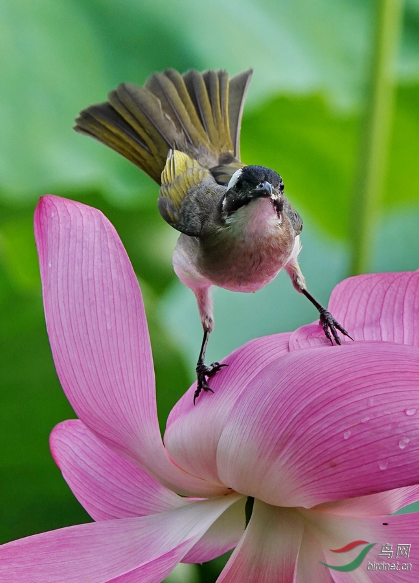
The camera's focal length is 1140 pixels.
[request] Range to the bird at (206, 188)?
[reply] 51.6 centimetres
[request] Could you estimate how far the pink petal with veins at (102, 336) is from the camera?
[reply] 40.6 centimetres
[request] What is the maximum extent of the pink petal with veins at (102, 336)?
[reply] 11.5 centimetres
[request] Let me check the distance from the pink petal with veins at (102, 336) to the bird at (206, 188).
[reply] 13.2 centimetres
